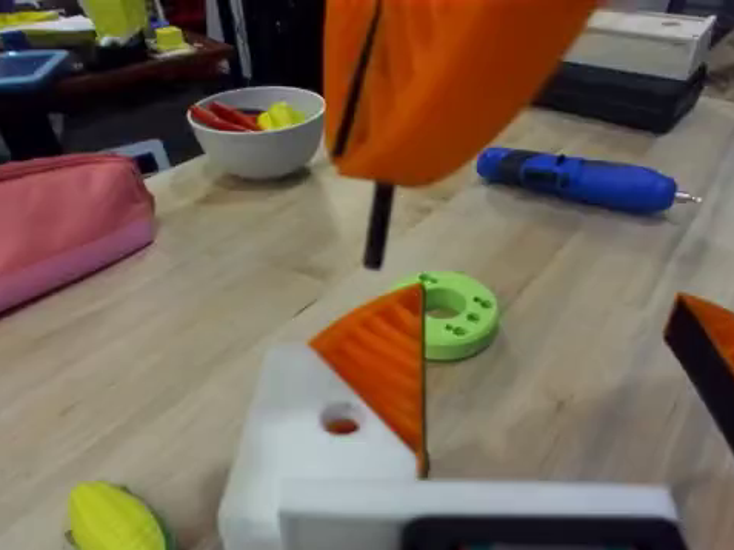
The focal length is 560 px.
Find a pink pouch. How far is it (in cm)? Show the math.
Position in the image: (31, 222)
Opposite edges: (0, 167), (46, 291)
Size in the image = √((46 - 0)² + (291 - 167)²) = 132 px
Physical size ≈ 10.9 cm
Distance = focal length · physical size / size in the image = 560 · 10.9 / 132 = 46.2 cm
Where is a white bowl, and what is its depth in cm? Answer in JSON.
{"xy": [263, 154], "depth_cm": 59.8}
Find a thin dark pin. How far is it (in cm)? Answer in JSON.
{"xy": [376, 241], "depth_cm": 13.0}
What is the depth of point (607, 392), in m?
0.383
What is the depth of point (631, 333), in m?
0.430
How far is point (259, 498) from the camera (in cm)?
12.7
